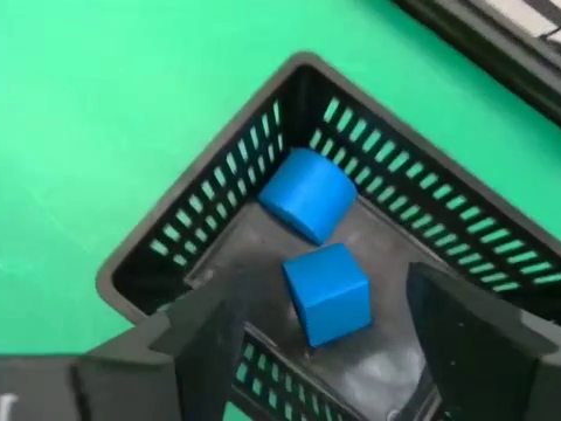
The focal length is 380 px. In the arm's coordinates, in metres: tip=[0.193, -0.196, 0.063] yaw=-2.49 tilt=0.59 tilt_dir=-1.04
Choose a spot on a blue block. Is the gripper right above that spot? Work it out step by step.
Blue block: at (327, 280)
Going straight down, the gripper lands at: (304, 284)
Offset right in the picture: about 0.010 m
Offset up in the picture: about 0.002 m
Picture right, in the arm's axes = (cos(yaw), sin(yaw)) = (cos(-2.49), sin(-2.49)) = (-0.795, -0.606)
Picture up, in the arm's axes = (-sin(yaw), cos(yaw)) = (0.606, -0.795)
Move = offset right * picture right + offset up * picture up = 0.010 * (-0.795, -0.606) + 0.002 * (0.606, -0.795) = (-0.007, -0.008) m
Goal = tip + move = (0.193, -0.196) + (-0.007, -0.008) = (0.186, -0.204) m
Length of the move = sqrt((-0.007)^2 + (-0.008)^2) = 0.011 m
Lined up (within 0.02 m)? 0.011 < 0.02, so yes
